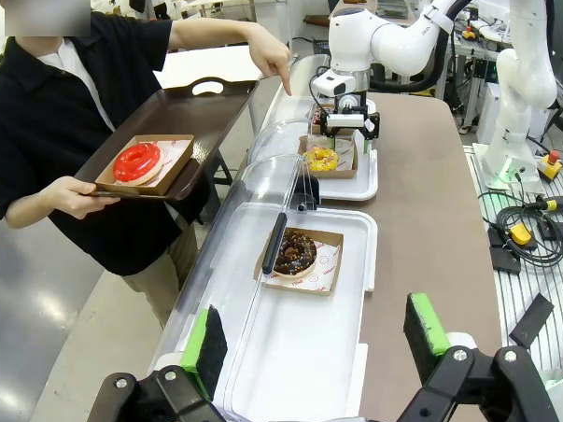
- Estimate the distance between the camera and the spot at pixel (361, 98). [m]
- 0.68 metres
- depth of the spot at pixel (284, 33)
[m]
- 3.24 metres
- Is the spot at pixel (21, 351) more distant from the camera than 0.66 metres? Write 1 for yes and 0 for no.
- 1
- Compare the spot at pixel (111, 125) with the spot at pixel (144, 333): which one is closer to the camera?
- the spot at pixel (111, 125)
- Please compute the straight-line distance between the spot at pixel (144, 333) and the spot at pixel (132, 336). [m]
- 0.07 metres
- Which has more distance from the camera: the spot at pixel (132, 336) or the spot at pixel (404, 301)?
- the spot at pixel (132, 336)
